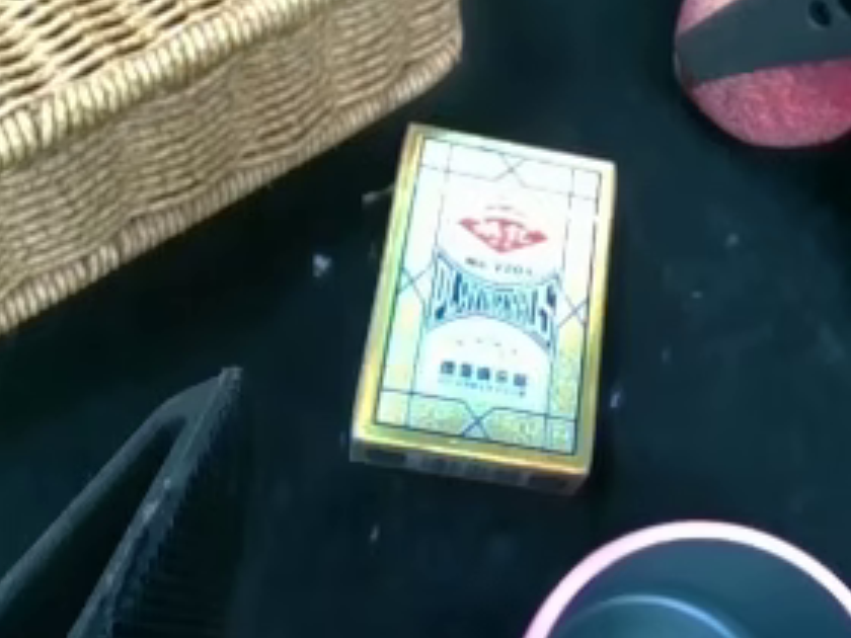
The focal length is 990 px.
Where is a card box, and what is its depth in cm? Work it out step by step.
Pixel: (484, 305)
Opposite edges: (376, 290), (604, 328)
Size in the image = √((604 - 376)² + (328 - 290)²) = 231 px
Physical size ≈ 6.1 cm
Depth = focal length · physical size / size in the image = 990 · 6.1 / 231 = 26.1 cm
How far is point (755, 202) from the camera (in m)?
0.31
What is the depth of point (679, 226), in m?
0.30
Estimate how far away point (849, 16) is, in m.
0.26
